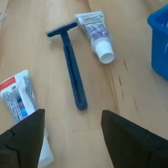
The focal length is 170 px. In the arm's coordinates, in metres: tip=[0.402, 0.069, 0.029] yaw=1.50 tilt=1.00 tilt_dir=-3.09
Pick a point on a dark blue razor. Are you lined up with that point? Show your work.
Dark blue razor: pixel (71, 63)
Spot straight below the gripper: (82, 137)
Error right in the picture ≈ -0.006 m
Error up in the picture ≈ 0.079 m
Picture right, in the arm's axes = (cos(yaw), sin(yaw)) = (cos(1.50), sin(1.50)) = (0.071, 0.997)
Picture up, in the arm's axes = (-sin(yaw), cos(yaw)) = (-0.997, 0.071)
Move = error right * picture right + error up * picture up = -0.006 * (0.071, 0.997) + 0.079 * (-0.997, 0.071) = (-0.079, 0.000) m
New position = tip + move = (0.402, 0.069) + (-0.079, 0.000) = (0.323, 0.069) m
Distance to move = sqrt((-0.079)^2 + 0.000^2) = 0.079 m
Lined up (within 0.02 m)? 0.079 >= 0.02, so no
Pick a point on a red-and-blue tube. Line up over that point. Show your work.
Red-and-blue tube: pixel (20, 101)
Spot straight below the gripper: (82, 137)
Error right in the picture ≈ -0.052 m
Error up in the picture ≈ 0.029 m
Picture right, in the arm's axes = (cos(yaw), sin(yaw)) = (cos(1.50), sin(1.50)) = (0.071, 0.997)
Picture up, in the arm's axes = (-sin(yaw), cos(yaw)) = (-0.997, 0.071)
Move = error right * picture right + error up * picture up = -0.052 * (0.071, 0.997) + 0.029 * (-0.997, 0.071) = (-0.033, -0.050) m
New position = tip + move = (0.402, 0.069) + (-0.033, -0.050) = (0.369, 0.019) m
Distance to move = sqrt((-0.033)^2 + (-0.050)^2) = 0.060 m
Lined up already (within 0.02 m)? 0.060 >= 0.02, so no
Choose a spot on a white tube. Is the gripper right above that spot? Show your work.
White tube: pixel (96, 31)
Spot straight below the gripper: (82, 137)
Error right in the picture ≈ 0.024 m
Error up in the picture ≈ 0.107 m
Picture right, in the arm's axes = (cos(yaw), sin(yaw)) = (cos(1.50), sin(1.50)) = (0.071, 0.997)
Picture up, in the arm's axes = (-sin(yaw), cos(yaw)) = (-0.997, 0.071)
Move = error right * picture right + error up * picture up = 0.024 * (0.071, 0.997) + 0.107 * (-0.997, 0.071) = (-0.105, 0.032) m
New position = tip + move = (0.402, 0.069) + (-0.105, 0.032) = (0.297, 0.101) m
Distance to move = sqrt((-0.105)^2 + 0.032^2) = 0.110 m
Lined up (within 0.02 m)? 0.110 >= 0.02, so no
